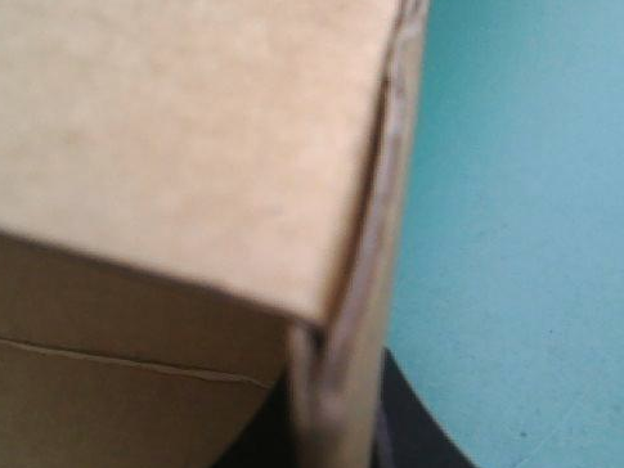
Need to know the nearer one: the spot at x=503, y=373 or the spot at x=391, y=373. the spot at x=391, y=373
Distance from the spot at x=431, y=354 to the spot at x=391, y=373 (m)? approx. 0.128 m
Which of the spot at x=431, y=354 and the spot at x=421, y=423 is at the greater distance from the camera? the spot at x=431, y=354
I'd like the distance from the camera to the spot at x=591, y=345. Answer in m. approx. 0.225 m
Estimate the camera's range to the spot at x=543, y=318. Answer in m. approx. 0.231 m
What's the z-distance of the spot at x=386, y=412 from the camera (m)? approx. 0.094 m
